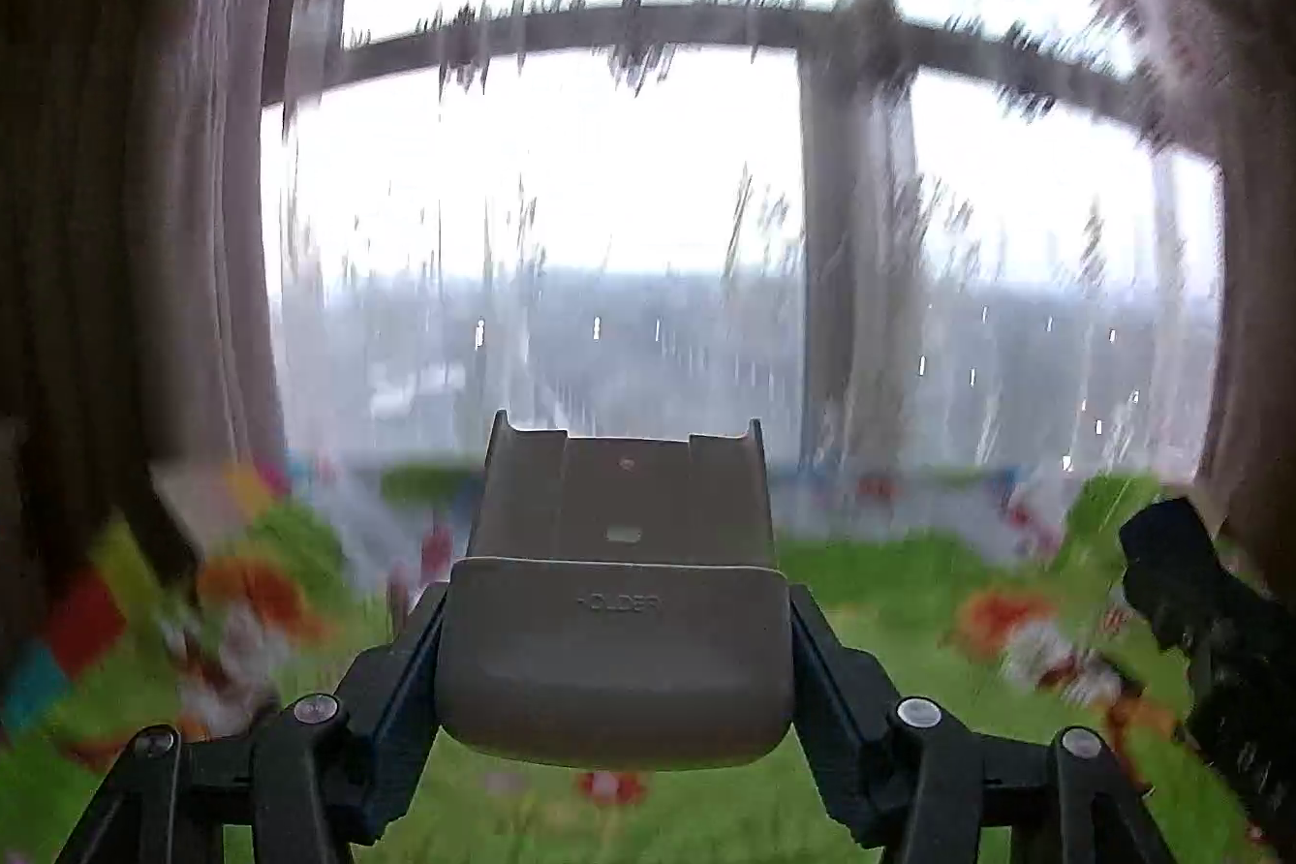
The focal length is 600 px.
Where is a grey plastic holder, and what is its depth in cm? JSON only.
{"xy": [616, 615], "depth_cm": 8.8}
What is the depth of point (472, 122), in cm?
56.8
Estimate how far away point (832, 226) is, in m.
0.60
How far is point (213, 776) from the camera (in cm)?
5.9
